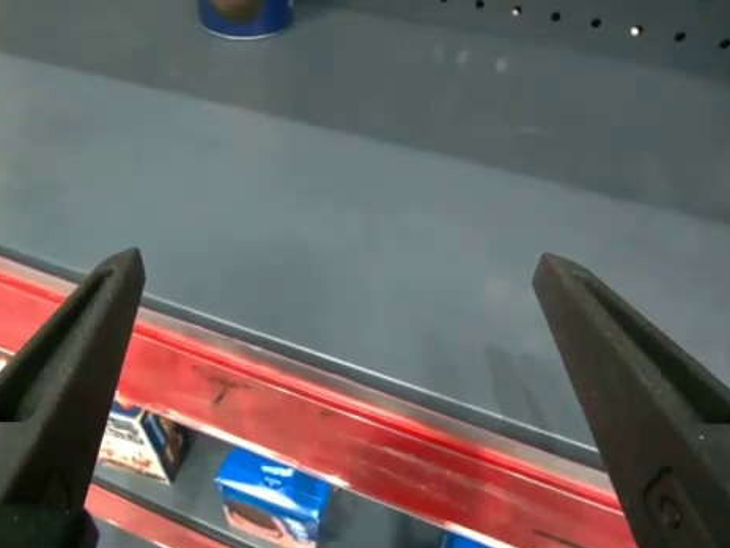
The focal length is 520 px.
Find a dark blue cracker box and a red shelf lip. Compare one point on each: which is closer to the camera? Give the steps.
Dark blue cracker box: at (274, 498), depth ≈ 43.7 cm
Red shelf lip: at (488, 487), depth ≈ 17.3 cm
Compare the depths: 17.3 < 43.7
Closer to the camera: red shelf lip
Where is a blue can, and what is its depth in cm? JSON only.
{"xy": [236, 25], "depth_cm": 32.6}
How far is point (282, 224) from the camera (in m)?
0.23
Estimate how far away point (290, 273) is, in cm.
21.1
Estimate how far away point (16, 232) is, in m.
0.23
